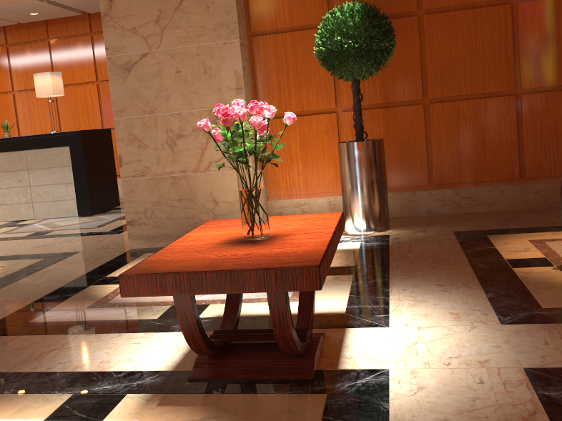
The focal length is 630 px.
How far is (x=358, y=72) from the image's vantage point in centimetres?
531

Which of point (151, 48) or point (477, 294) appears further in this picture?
point (151, 48)

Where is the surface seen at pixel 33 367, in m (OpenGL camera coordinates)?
(-1.15, -0.73, -2.92)

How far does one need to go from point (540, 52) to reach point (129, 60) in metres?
3.74

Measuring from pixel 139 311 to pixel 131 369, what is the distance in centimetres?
92

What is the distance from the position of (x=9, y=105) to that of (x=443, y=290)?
30.8 feet

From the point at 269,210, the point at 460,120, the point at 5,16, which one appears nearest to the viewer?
the point at 460,120

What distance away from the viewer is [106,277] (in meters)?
4.63

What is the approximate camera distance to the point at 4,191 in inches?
337

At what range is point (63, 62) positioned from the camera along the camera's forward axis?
34.4 ft

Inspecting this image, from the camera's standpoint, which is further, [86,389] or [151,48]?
[151,48]

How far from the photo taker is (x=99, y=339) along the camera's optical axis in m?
3.24

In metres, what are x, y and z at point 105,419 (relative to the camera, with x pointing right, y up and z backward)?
(-0.65, -0.77, -2.32)

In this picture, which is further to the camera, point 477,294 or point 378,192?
point 378,192

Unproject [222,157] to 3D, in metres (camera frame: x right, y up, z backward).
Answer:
(-0.56, 0.50, -5.96)

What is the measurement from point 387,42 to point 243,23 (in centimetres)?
153

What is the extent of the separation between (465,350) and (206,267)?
1.19 metres

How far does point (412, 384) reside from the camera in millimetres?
2415

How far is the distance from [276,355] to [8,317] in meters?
1.98

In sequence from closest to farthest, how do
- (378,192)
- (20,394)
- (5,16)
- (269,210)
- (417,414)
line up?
1. (417,414)
2. (20,394)
3. (378,192)
4. (269,210)
5. (5,16)

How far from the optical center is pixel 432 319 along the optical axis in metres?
3.12

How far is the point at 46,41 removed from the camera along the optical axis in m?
10.5

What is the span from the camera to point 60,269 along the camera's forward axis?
199 inches
